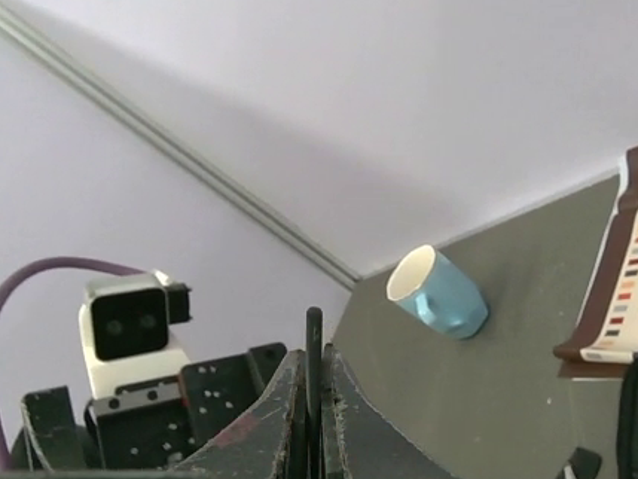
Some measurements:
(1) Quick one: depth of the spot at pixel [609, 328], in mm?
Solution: 551mm
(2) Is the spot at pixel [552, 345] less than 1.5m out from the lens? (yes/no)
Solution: Yes
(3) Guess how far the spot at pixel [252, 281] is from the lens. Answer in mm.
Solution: 1070mm
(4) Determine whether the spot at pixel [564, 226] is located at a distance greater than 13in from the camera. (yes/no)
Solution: Yes
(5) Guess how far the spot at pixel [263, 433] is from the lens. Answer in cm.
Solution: 8.9cm
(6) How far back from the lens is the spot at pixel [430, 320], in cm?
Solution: 66.8cm
